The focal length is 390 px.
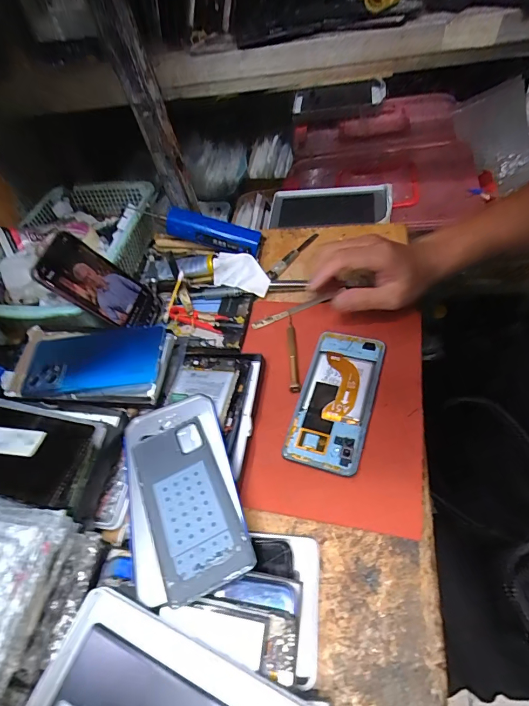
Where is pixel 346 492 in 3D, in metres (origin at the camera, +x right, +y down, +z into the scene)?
(0.076, 0.128, 0.358)

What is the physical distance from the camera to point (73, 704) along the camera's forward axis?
0.272 metres

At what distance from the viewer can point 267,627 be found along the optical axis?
0.284 m

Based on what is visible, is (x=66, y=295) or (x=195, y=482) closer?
(x=195, y=482)

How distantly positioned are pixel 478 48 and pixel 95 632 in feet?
1.971

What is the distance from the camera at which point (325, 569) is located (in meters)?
0.328

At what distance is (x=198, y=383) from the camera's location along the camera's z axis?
1.405 feet

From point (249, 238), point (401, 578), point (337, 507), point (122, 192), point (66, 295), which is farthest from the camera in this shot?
point (122, 192)

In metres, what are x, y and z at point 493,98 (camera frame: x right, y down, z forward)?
(0.350, -0.388, 0.593)

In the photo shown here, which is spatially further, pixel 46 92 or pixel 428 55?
pixel 46 92

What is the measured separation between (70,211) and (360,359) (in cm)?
50.1

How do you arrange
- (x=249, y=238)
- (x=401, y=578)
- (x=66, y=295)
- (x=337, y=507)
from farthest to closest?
(x=249, y=238) → (x=66, y=295) → (x=337, y=507) → (x=401, y=578)

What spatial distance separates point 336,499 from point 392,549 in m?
0.059

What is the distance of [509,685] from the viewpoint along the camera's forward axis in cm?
38.6

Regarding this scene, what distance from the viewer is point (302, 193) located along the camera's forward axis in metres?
0.621

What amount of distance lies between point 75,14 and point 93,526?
49.5 centimetres

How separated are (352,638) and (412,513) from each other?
0.354 ft

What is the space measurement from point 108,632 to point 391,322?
392 millimetres

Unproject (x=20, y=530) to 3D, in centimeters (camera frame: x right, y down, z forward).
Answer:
(-16.3, 11.9, 26.0)

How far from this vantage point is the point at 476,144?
633 mm

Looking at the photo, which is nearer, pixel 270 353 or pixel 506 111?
pixel 270 353

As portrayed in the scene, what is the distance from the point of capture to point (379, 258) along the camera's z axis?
380 millimetres

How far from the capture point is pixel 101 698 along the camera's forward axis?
0.271 metres
